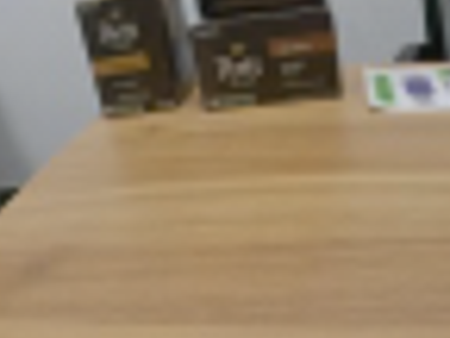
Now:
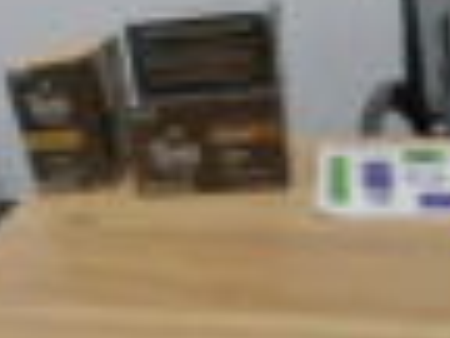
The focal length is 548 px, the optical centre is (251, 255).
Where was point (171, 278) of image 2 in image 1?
[246, 159]
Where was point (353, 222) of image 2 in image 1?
[400, 115]
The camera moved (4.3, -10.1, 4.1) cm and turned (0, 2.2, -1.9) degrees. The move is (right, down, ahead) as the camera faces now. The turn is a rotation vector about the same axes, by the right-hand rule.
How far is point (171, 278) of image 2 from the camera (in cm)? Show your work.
Same point in image 1: (246, 159)
Lens distortion: small
Corrected for the turn = (246, 159) rotated by (0, -2.2, 1.9) degrees = (228, 158)
Shift in y = 158 - 278 = -120 px
Pixels from centre = 158 - 255 = -97 px
Depth = (focal length * move down - pixels from centre * move ahead) / shift = (548 * (-10.1) - (-97) * 4.1) / (-120) = (-5534.8 - (-397.7)) / (-120) = -5137.1 / (-120) = 42.8 cm
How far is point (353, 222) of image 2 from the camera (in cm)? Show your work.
Same point in image 1: (400, 115)
Lens distortion: too large to triangulate
Estimated depth: about 46.3 cm
